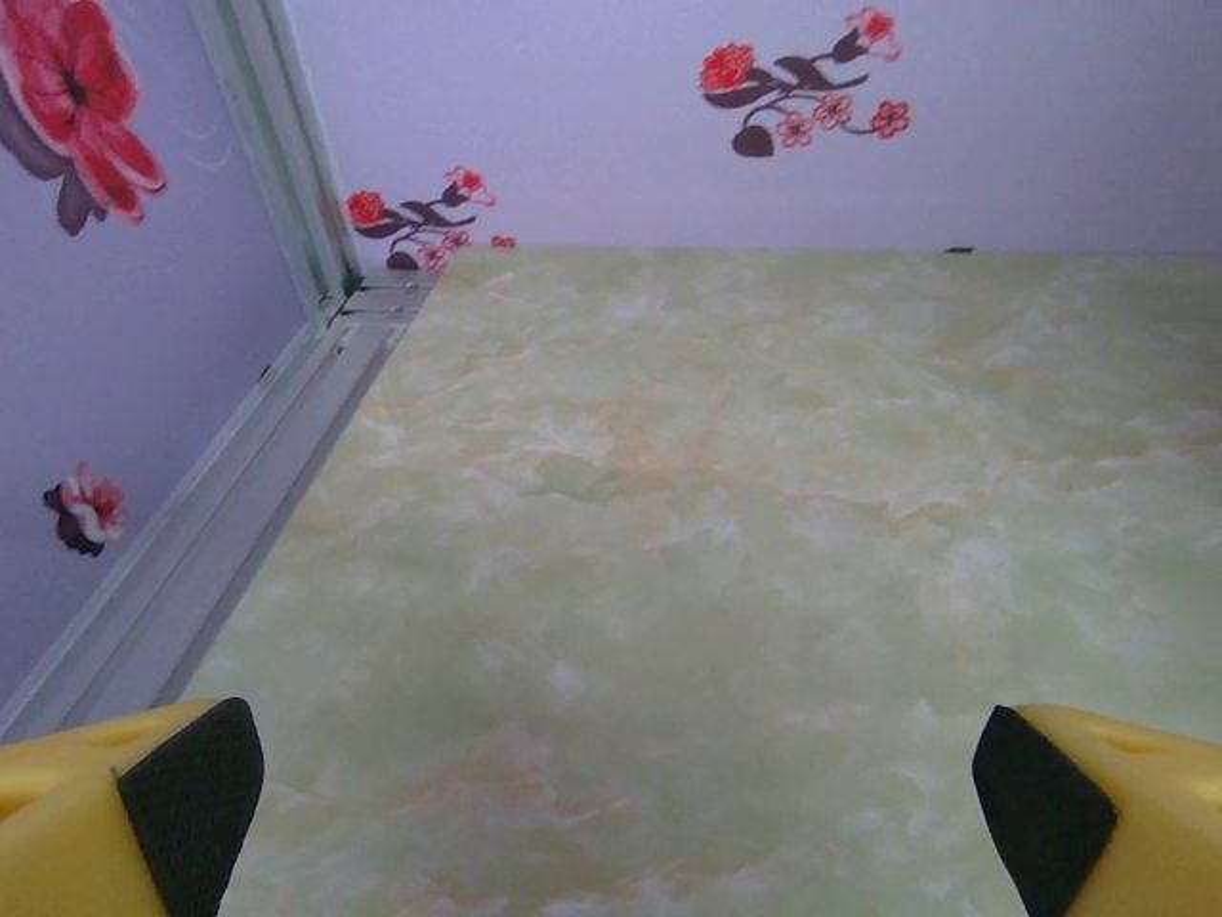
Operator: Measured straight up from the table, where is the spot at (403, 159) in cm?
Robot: 5.6
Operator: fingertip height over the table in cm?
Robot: 13.8
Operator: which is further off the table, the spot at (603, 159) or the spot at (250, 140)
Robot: spot at (250, 140)
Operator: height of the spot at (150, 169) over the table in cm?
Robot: 9.6
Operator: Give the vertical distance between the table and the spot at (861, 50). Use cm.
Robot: 11.1
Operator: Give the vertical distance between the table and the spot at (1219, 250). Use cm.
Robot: 0.0
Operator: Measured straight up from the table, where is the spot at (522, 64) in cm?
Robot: 10.8
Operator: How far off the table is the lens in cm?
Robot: 22.4
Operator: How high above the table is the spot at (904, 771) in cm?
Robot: 0.0
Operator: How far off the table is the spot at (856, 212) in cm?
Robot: 2.3
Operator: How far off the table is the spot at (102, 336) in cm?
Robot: 4.8
